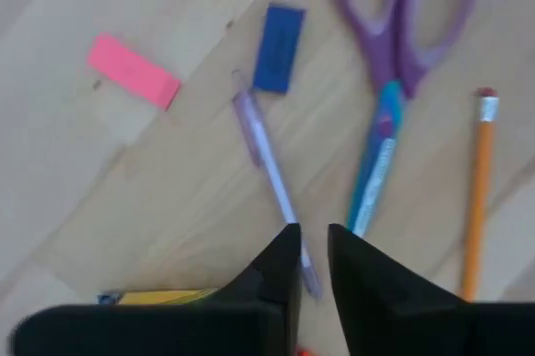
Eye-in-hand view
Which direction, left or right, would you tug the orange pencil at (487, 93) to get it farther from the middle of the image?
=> right
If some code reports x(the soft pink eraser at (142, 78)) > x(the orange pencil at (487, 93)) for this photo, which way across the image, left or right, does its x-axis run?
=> left
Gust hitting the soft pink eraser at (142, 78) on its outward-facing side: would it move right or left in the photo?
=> right
